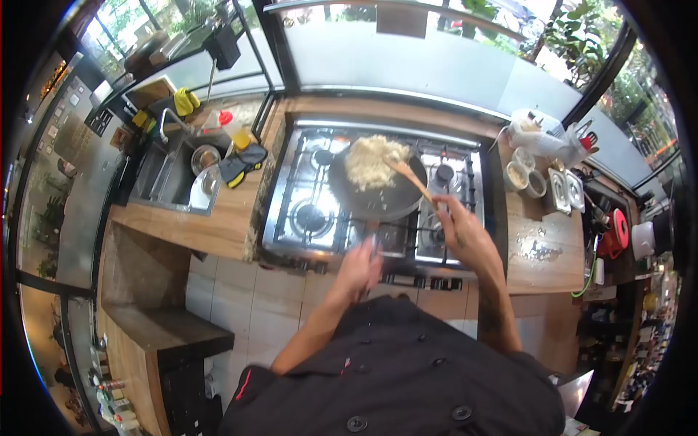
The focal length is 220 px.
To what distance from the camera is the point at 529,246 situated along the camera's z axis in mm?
627

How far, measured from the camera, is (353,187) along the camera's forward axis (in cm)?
64.9

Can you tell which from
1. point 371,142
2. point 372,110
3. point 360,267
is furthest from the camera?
point 372,110

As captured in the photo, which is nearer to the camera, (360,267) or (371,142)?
(360,267)

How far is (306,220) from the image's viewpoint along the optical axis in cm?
76.7

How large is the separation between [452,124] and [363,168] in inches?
18.31

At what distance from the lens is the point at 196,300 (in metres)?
1.549

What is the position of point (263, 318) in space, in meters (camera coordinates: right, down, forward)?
(-0.631, 0.731, 1.489)

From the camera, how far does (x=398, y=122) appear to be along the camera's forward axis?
83.0 cm

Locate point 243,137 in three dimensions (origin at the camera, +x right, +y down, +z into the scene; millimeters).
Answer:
(-402, -324, 758)

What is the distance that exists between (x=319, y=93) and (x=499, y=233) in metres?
0.903

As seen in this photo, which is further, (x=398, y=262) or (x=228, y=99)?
(x=228, y=99)

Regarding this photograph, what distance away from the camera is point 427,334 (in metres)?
0.324

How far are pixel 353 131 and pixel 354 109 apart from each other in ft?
0.325

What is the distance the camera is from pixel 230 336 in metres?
1.393

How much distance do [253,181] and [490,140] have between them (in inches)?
38.07

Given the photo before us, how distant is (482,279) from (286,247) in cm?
65.5

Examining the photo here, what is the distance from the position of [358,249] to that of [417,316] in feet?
0.614

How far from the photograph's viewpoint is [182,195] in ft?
2.903

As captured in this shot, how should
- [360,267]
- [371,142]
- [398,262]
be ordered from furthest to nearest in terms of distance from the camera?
1. [398,262]
2. [371,142]
3. [360,267]

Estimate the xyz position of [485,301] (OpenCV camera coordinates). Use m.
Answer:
(0.247, 0.143, 0.327)

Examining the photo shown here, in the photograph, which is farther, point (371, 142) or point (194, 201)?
point (194, 201)

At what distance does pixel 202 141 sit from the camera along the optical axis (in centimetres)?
91.7
